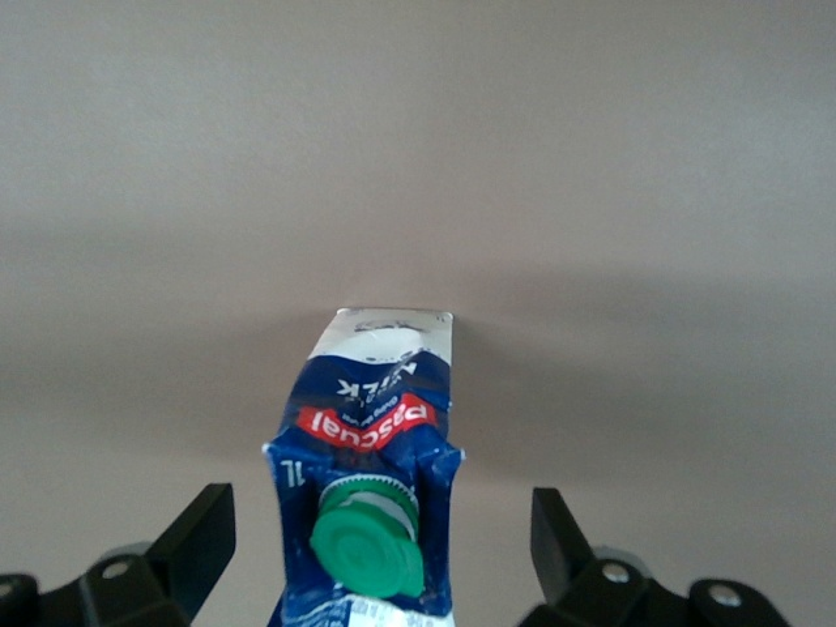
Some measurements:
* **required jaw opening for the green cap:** 3 centimetres.
